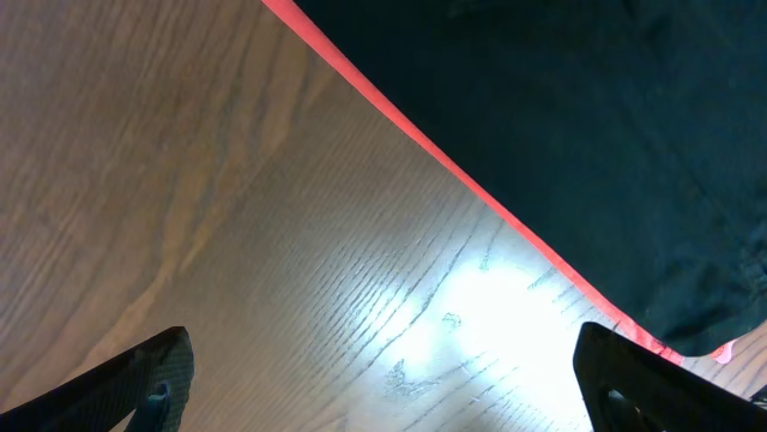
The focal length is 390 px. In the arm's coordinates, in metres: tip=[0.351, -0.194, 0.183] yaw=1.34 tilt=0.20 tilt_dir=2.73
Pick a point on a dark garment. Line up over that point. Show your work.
Dark garment: pixel (590, 101)
Where the gripper would land: (371, 201)
Offset right in the picture ≈ 0.148 m
Offset up in the picture ≈ 0.071 m
Picture right, in the arm's axes = (cos(yaw), sin(yaw)) = (cos(1.34), sin(1.34)) = (0.229, 0.973)
Picture up, in the arm's axes = (-sin(yaw), cos(yaw)) = (-0.973, 0.229)
Move = offset right × picture right + offset up × picture up = 0.148 × (0.229, 0.973) + 0.071 × (-0.973, 0.229) = (-0.035, 0.160) m
Target = tip + move = (0.351, -0.194) + (-0.035, 0.160) = (0.316, -0.034) m
Length of the move = √((-0.035)² + 0.160²) = 0.164 m
Lined up before moving (within 0.02 m)? 0.164 ≥ 0.02, so no
